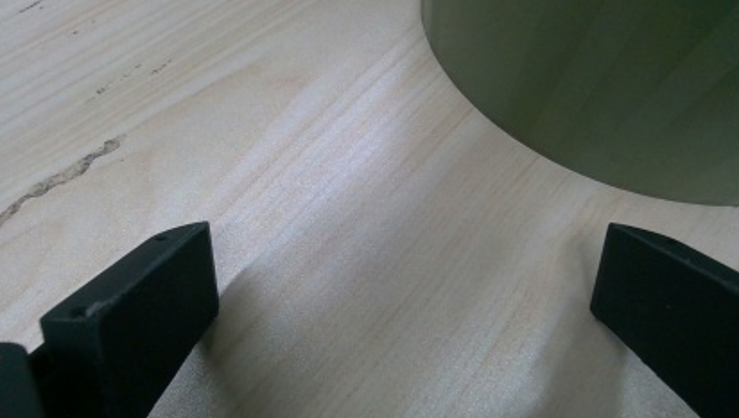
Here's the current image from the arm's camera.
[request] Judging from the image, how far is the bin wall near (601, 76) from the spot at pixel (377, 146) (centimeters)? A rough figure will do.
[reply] 6
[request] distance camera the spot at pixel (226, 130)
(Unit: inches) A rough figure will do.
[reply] 5
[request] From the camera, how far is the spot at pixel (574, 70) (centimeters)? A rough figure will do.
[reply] 9
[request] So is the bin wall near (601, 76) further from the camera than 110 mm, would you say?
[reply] No
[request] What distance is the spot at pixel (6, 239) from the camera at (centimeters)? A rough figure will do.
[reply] 10
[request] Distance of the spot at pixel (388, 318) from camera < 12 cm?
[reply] Yes
